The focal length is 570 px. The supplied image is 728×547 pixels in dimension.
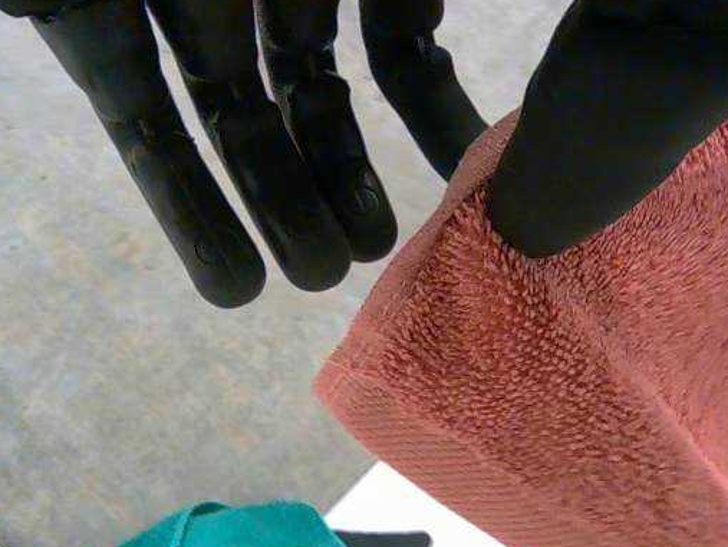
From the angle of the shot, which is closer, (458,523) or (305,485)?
(458,523)

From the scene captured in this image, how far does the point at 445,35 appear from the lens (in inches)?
29.84

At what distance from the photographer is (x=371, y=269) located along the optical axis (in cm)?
73.4

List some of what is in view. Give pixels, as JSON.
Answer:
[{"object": "towel", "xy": [593, 437]}]

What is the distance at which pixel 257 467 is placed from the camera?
2.278 ft

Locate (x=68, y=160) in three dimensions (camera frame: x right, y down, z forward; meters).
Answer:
(-0.329, -0.126, 0.639)

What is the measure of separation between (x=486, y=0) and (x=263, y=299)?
19.77 inches

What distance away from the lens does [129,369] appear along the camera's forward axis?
656 mm

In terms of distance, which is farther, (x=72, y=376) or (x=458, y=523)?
(x=72, y=376)

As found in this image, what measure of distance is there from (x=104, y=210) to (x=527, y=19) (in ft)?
2.007

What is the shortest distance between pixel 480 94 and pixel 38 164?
1.803ft

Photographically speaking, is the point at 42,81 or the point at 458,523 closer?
the point at 458,523

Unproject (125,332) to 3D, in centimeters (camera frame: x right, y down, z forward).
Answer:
(-27.5, 6.8, 65.4)

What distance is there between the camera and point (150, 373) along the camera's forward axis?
0.662 meters

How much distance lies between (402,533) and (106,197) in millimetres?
484

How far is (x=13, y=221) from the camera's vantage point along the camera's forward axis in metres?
0.624

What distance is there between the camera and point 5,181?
0.622 m

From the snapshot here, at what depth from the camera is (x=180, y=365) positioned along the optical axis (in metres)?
0.670
